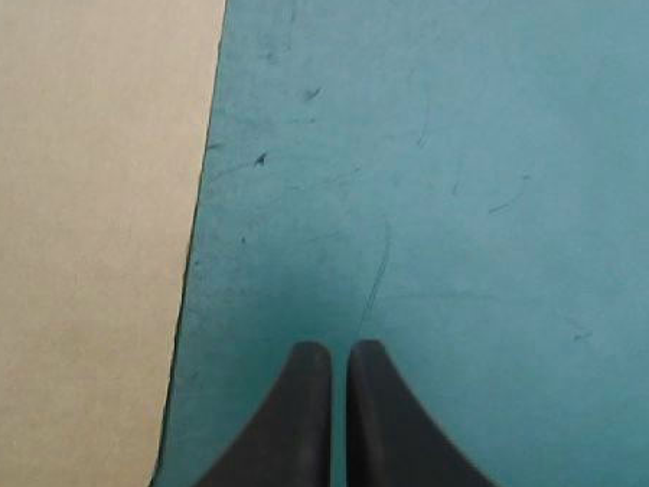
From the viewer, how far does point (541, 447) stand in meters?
0.262

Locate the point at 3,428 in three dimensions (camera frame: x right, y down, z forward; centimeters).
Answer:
(-11.2, 6.4, 25.4)

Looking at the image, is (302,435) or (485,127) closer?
(302,435)

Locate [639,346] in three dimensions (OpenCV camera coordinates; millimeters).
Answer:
(117, 38, 268)

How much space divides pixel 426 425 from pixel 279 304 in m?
0.173

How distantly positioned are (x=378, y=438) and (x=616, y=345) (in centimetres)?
20.6

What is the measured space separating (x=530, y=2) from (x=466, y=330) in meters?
0.131

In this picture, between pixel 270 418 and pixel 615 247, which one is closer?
pixel 270 418

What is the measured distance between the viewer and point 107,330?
0.259 meters

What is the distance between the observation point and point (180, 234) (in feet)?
0.862

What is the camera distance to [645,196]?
273mm

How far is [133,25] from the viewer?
0.880 feet

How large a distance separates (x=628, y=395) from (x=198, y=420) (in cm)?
15.6

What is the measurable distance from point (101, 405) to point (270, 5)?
161 millimetres

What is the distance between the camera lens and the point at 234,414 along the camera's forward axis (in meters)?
0.259

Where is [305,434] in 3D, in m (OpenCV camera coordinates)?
(-0.002, 0.024, 0.090)

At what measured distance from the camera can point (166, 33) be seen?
0.882 feet

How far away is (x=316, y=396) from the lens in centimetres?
9.9

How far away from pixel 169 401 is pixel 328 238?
0.267 feet

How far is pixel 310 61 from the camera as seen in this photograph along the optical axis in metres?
0.272

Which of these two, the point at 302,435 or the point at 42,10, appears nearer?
the point at 302,435
